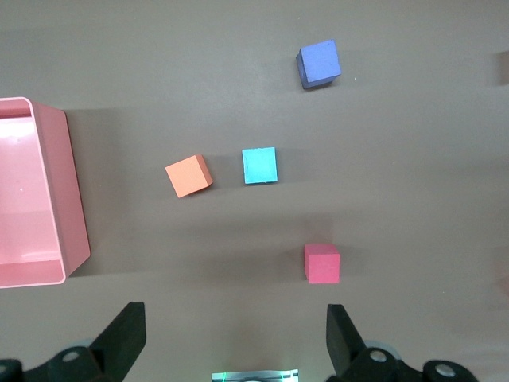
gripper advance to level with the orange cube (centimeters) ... 39.4
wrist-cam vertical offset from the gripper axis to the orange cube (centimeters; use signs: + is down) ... -6.2
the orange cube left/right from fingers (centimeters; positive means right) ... -11.1
